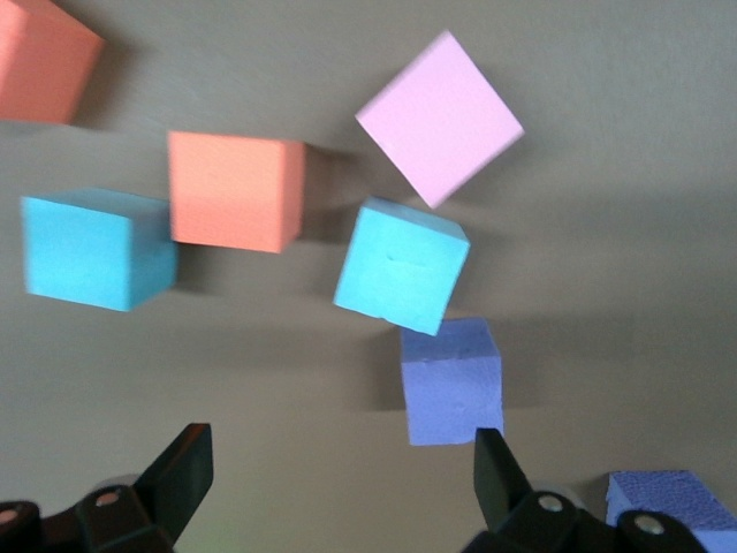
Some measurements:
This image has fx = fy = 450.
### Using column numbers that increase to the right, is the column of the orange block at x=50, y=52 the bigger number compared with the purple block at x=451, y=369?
no

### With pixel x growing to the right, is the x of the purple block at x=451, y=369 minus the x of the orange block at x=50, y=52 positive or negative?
positive

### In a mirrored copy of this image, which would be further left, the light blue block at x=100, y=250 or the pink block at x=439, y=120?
the pink block

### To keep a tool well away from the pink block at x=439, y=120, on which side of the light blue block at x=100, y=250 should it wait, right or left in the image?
left

